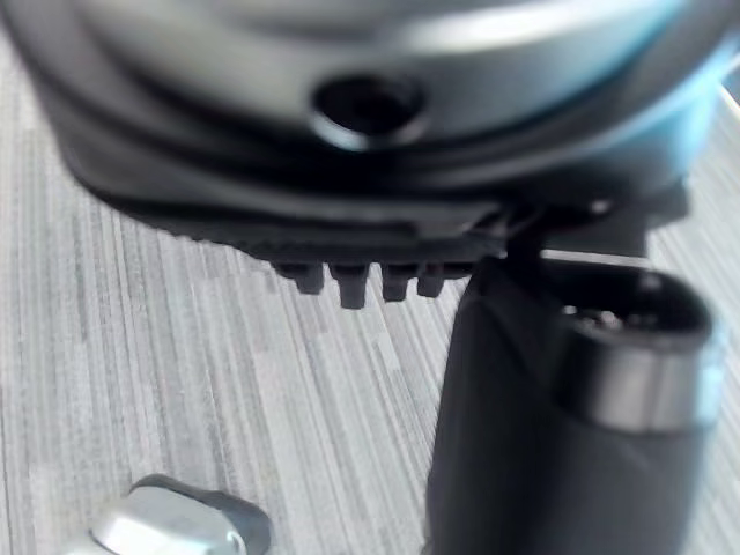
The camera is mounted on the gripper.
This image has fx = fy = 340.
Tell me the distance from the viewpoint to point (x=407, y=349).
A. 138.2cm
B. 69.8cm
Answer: B. 69.8cm
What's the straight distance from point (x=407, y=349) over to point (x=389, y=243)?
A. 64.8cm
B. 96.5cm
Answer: A. 64.8cm
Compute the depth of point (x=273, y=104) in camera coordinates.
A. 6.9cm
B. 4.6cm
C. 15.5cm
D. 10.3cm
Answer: B. 4.6cm
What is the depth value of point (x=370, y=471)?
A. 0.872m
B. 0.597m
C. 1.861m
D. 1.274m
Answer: B. 0.597m
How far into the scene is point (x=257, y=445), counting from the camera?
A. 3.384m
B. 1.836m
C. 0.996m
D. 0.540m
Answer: D. 0.540m
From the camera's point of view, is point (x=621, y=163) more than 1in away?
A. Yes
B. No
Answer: A. Yes
